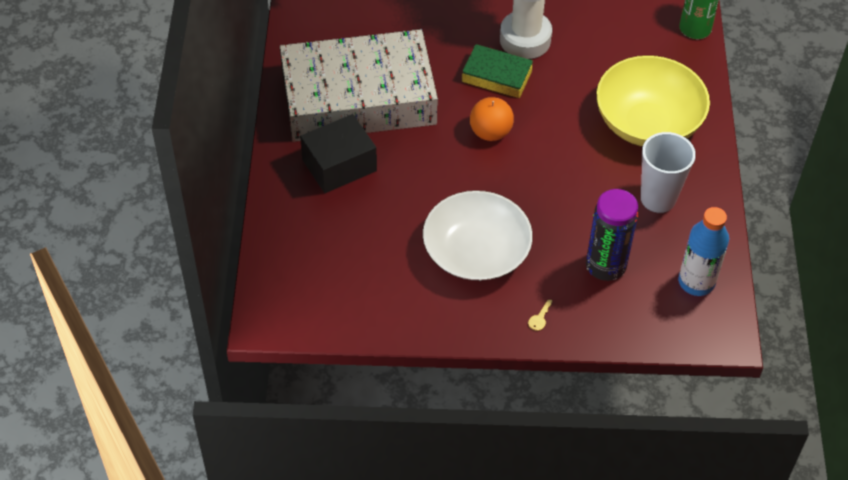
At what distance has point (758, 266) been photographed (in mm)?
2962

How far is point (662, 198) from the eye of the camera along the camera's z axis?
2.212 metres

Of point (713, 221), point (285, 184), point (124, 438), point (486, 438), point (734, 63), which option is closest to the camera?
point (124, 438)

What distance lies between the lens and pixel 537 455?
193.6 centimetres

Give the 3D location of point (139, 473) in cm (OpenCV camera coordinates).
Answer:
(-21.7, 17.8, 114.3)

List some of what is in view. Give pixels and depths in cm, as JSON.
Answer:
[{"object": "box", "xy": [338, 153], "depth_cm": 223.1}, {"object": "cup", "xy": [664, 170], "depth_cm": 224.9}]

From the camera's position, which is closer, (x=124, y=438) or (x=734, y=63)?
(x=124, y=438)

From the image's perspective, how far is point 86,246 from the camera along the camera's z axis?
2971 millimetres

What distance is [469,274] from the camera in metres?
2.164

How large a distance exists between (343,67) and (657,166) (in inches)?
19.95

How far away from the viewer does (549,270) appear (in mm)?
2183

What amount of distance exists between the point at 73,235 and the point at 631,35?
1210 millimetres

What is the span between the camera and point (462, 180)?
7.474 feet

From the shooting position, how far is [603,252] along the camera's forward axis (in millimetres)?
2114

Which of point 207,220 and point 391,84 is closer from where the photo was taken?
point 207,220

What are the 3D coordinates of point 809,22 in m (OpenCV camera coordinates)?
(0.862, -0.486, 3.352)

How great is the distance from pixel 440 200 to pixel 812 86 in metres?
1.307

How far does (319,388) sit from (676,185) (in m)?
0.898
